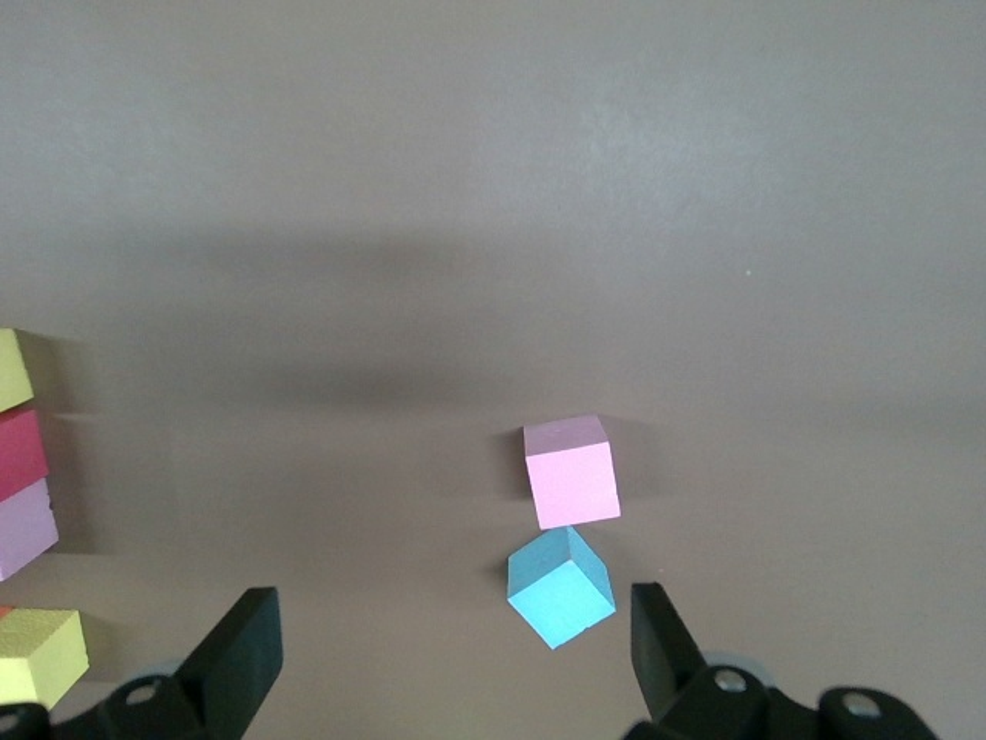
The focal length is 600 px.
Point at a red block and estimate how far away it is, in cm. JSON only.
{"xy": [22, 454], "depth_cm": 47.6}
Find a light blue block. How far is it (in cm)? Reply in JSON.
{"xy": [560, 589], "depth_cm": 45.4}
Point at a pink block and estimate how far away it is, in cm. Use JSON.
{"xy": [570, 461], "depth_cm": 42.0}
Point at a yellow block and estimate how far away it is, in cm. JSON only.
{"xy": [42, 643], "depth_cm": 50.6}
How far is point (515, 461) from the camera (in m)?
0.489
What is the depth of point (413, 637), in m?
0.539
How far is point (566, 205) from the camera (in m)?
0.432
